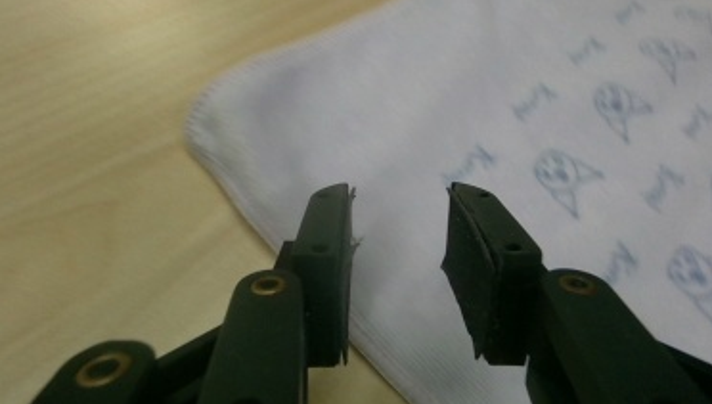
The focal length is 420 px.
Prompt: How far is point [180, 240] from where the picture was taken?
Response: I'd estimate 131 mm.

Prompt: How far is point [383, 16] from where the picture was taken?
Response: I'd estimate 197 mm.

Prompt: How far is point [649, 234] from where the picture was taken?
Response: I'd estimate 163 mm.

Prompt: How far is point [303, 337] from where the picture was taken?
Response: I'd estimate 61 mm.

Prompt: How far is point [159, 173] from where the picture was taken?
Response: I'd estimate 140 mm.

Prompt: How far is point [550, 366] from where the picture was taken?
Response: I'd estimate 63 mm.

